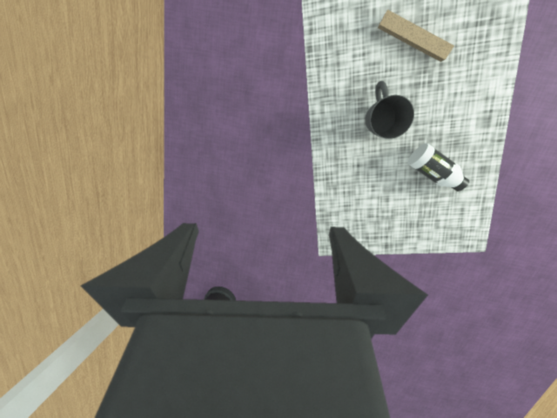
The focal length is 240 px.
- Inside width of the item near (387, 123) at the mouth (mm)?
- 69 mm
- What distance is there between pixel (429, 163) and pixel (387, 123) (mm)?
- 113 mm
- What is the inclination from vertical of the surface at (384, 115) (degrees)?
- 90°
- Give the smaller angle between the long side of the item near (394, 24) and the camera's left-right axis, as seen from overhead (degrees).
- 26°
